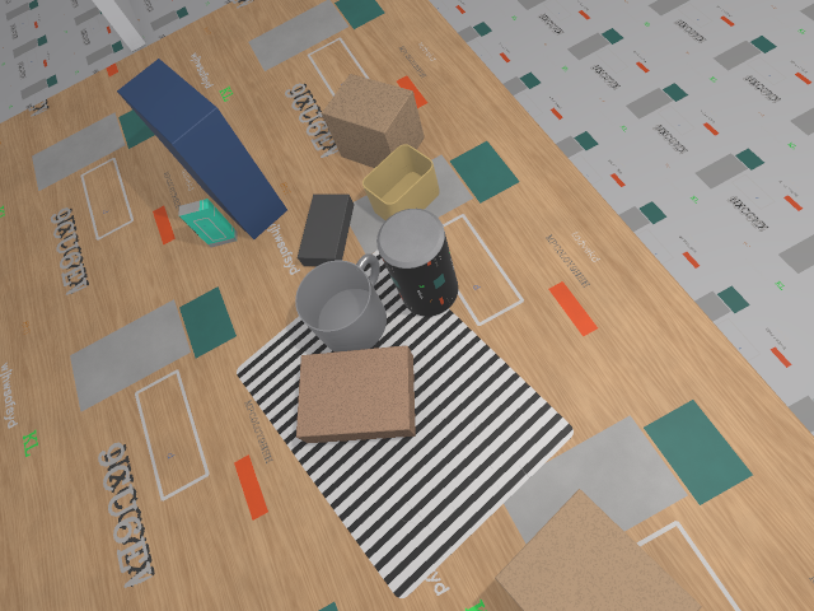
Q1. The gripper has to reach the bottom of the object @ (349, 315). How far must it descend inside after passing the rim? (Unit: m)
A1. Roughly 0.065 m

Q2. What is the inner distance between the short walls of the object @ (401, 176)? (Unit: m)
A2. Roughly 0.073 m

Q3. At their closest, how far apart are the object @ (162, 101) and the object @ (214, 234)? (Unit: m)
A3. Roughly 0.007 m

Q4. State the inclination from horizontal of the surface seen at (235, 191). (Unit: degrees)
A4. Roughly 90°

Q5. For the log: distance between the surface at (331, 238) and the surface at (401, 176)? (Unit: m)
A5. Roughly 0.125 m

